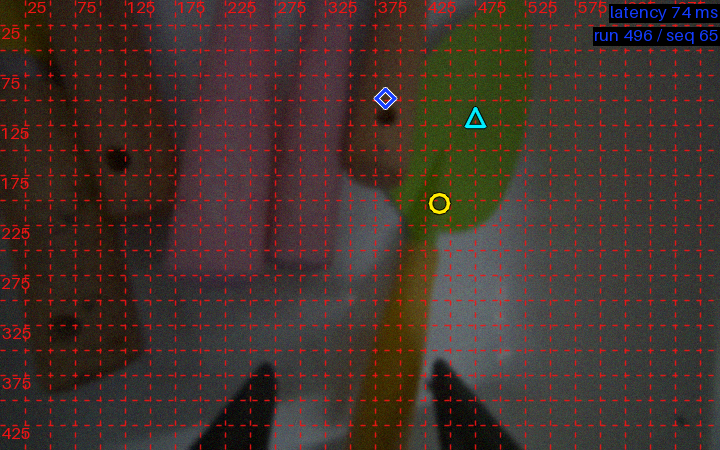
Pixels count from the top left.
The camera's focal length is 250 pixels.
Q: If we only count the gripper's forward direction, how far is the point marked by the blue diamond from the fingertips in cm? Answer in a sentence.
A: The forward offset of the point marked by the blue diamond from the gripper's fingertips along the gripper's axis is 3.0 centimeters.
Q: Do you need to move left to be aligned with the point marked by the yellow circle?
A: No
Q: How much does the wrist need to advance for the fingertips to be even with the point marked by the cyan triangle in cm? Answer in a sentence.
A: The gripper's remaining advance to be level with the point marked by the cyan triangle is 6.7 centimeters.
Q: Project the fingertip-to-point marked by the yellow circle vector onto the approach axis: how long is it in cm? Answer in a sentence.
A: Along the tool axis, the point marked by the yellow circle sits beyond the tool tip by 4.9 centimeters.
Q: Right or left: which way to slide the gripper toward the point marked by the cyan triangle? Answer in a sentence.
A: To reach the point marked by the cyan triangle, the hand has to go right.
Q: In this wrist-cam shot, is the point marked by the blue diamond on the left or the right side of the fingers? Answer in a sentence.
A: In this image, the point marked by the blue diamond sits on the gripper's right.
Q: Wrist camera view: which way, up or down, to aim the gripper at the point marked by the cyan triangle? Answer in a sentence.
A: For pointing at the point marked by the cyan triangle, the required shift in the wrist image is up.
